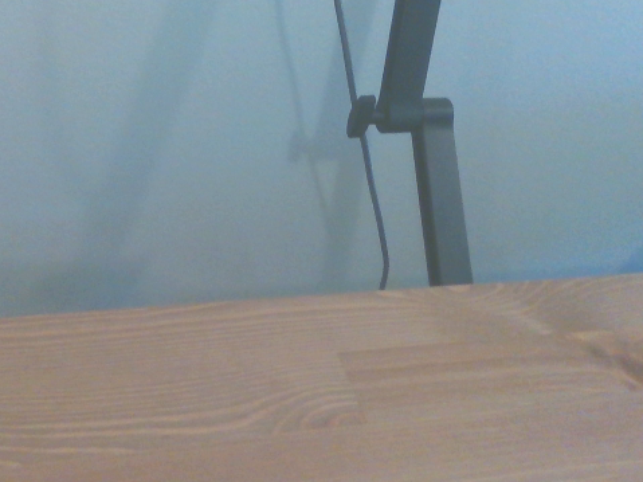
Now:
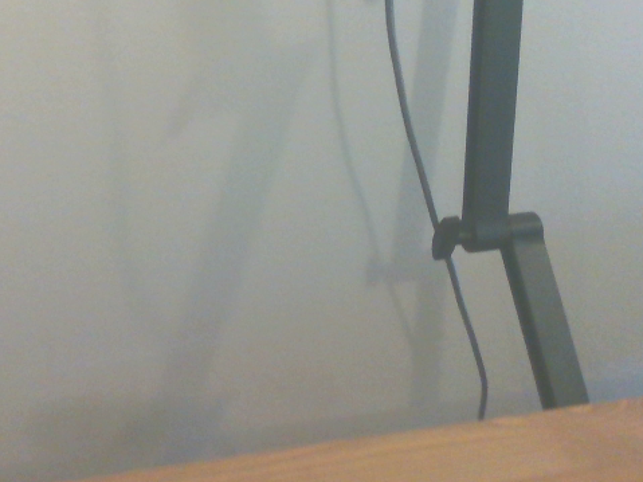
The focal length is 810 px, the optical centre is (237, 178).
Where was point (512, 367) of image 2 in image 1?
[419, 247]
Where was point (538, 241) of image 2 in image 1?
[447, 126]
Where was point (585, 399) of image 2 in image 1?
[470, 280]
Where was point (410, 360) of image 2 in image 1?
[323, 234]
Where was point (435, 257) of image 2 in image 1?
[349, 134]
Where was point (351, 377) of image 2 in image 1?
[265, 246]
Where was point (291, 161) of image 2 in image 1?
[222, 29]
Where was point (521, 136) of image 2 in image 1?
[453, 24]
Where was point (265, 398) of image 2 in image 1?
[180, 259]
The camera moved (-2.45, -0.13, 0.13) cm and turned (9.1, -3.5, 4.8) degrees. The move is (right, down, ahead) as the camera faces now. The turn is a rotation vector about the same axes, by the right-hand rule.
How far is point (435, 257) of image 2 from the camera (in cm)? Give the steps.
Match in image 1: (349, 134)
Lens distortion: small
Without the rotation = (349, 134) rotated by (-9.1, 3.5, -4.8) degrees = (402, 252)
Disparity in x = 402 - 435 = -33 px
Pixels from centre = 402 - 237 = 165 px
Depth = (focal length × move right - pixels from centre × move ahead) / disparity = (810 × (-2.45) - 165 × 0.13) / (-33) = (-1984.5 - 21.45) / (-33) = -2005.95 / (-33) = 60.8 cm
